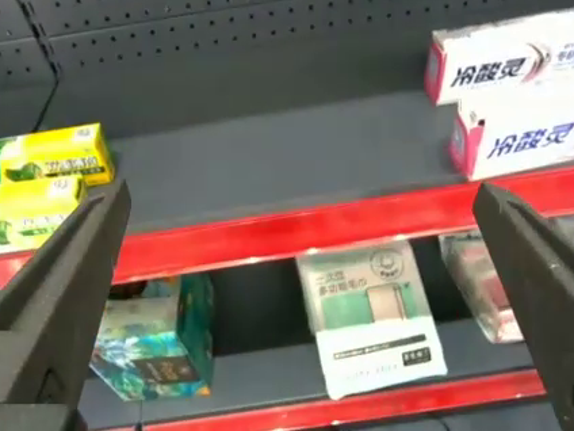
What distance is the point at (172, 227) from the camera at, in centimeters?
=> about 35.0 centimeters
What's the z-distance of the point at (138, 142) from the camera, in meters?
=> about 0.433 meters
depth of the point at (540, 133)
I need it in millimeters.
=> about 339 millimeters
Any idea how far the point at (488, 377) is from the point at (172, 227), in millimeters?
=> about 534 millimeters
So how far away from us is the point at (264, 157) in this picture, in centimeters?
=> about 39.9 centimeters
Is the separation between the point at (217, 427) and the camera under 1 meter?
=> yes
